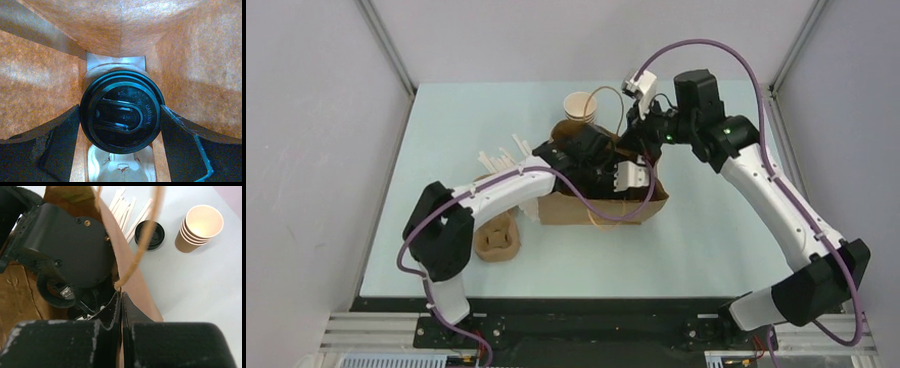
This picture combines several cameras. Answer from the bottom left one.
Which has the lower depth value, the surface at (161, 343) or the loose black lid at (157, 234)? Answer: The surface at (161, 343)
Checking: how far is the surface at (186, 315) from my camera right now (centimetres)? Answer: 41.9 centimetres
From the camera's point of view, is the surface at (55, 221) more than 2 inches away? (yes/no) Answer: Yes
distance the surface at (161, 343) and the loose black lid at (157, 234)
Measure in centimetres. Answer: 46.6 centimetres
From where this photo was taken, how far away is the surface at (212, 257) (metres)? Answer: 0.460 metres
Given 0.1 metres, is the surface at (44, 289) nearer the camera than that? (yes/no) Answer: No
